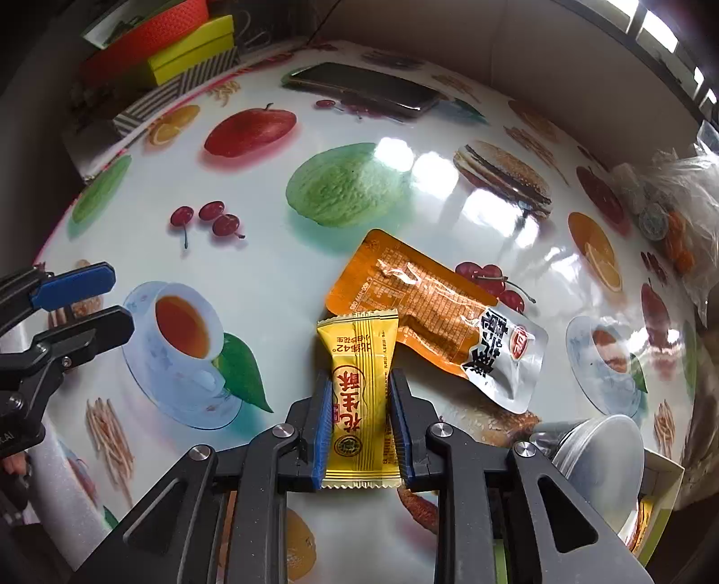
* **the yellow snack packet at (362, 395) depth from viewpoint:** 4.3 inches
* **farthest of the orange pouch at (432, 315) and the phone at (364, 90):** the phone
* **depth diff pixel (493, 147) - pixel (409, 322):** 2.7 inches
* **distance between pixel (419, 327) and the orange pouch at (432, 315):** 0.4 inches
* **depth of pixel (375, 506):** 4.2 inches
* **estimated depth of pixel (311, 255):** 6.0 inches
